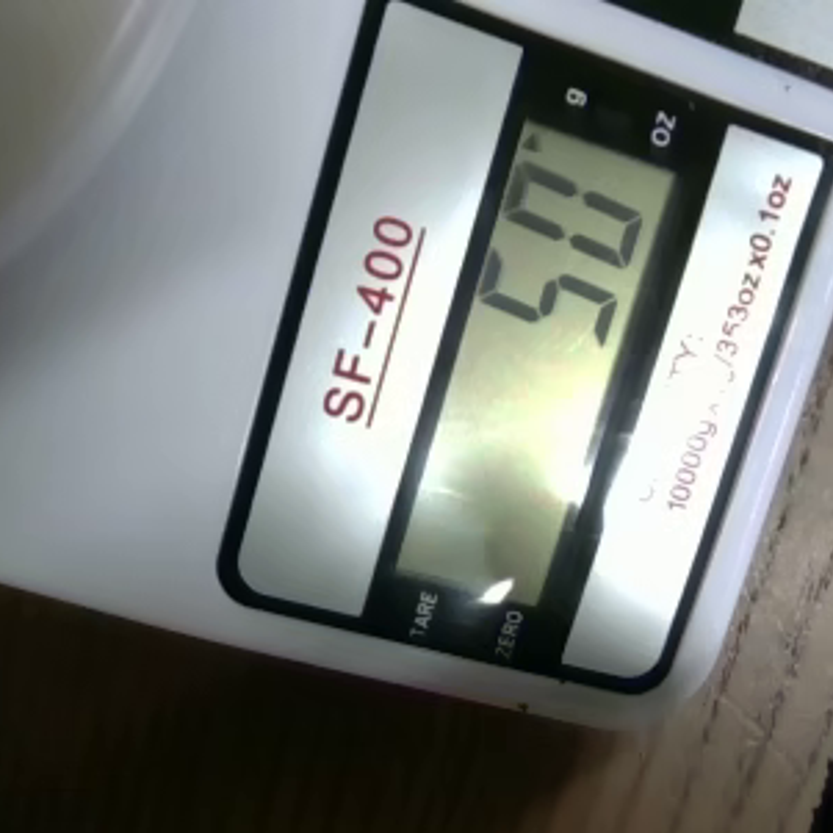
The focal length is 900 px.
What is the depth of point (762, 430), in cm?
10.7
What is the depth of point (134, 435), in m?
0.097
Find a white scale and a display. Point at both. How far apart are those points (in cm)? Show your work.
White scale: at (355, 405), depth ≈ 9.9 cm
Display: at (582, 203), depth ≈ 10.0 cm
Gap in the image plane ≈ 3.4 cm
Depth gap = 10.0 - 9.9 = 0.1 cm
Distance = sqrt(gap in the image plane^2 + depth gap^2) = sqrt(3.4^2 + 0.1^2) = 3.4 cm
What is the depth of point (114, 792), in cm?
12.7
